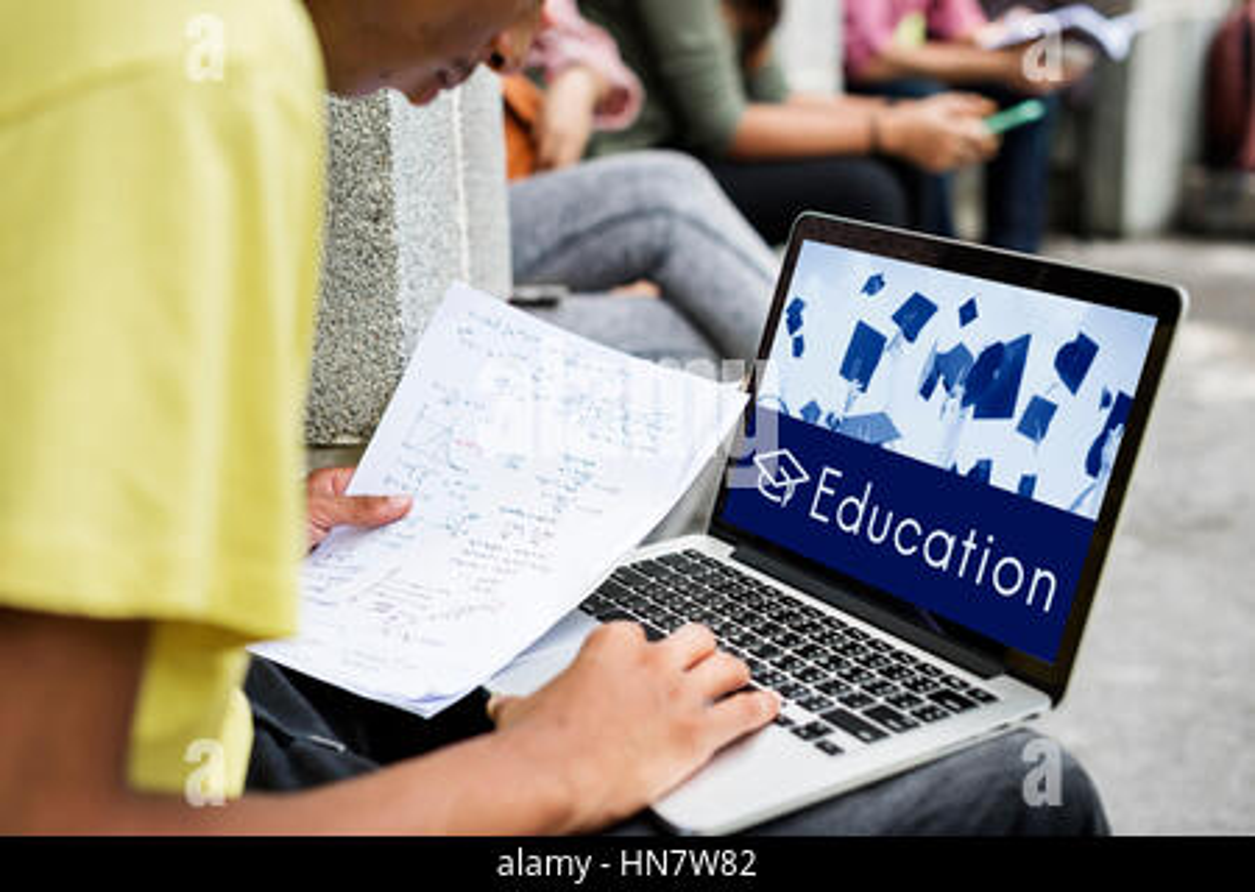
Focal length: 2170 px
Query: Estimate how far from the lens the laptop keyboard is. Answer in m. Number only.
Result: 1.047
Query: what is distance between the laptop at x=904, y=511 and the handwritten notes page at x=495, y=503
Answer in m. Number only.
Result: 0.211
Query: How long would the laptop be if I held it up to a ruler, in m? Number only.
Result: 0.327
